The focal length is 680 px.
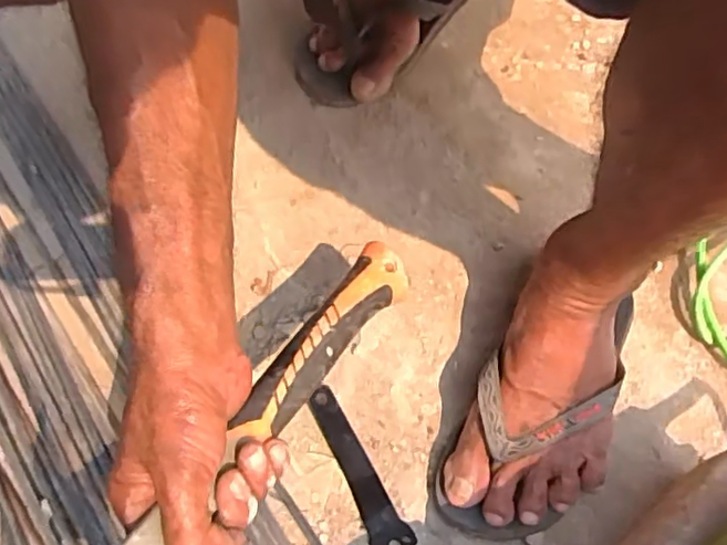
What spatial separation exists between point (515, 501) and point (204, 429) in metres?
0.242

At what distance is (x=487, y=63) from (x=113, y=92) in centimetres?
45.7

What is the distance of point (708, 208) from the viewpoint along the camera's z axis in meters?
0.287

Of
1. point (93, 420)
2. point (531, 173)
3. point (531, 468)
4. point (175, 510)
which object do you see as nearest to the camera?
point (175, 510)

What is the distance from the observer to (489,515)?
45.4 centimetres

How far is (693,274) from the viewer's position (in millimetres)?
583

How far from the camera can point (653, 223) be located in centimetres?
33.3

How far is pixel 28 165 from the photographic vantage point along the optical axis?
0.649 meters

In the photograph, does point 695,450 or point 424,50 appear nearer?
point 695,450

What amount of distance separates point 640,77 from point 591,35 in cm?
51.0

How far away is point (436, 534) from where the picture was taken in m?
0.479

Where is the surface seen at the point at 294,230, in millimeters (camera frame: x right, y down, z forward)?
(-62, -35, 620)

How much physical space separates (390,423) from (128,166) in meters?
0.275

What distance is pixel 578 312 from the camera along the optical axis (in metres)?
0.463

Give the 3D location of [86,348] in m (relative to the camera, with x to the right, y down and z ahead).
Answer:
(-0.230, 0.065, 0.557)

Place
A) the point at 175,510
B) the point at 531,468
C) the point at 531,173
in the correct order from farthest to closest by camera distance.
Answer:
the point at 531,173, the point at 531,468, the point at 175,510

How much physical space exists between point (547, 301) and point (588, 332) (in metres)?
0.036

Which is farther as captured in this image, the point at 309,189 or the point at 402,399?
the point at 309,189

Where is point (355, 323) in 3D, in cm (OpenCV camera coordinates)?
(-0.5, 3.5, 44.7)

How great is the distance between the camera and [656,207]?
1.062ft

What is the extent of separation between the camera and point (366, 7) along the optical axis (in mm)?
645

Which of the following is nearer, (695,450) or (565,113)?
(695,450)
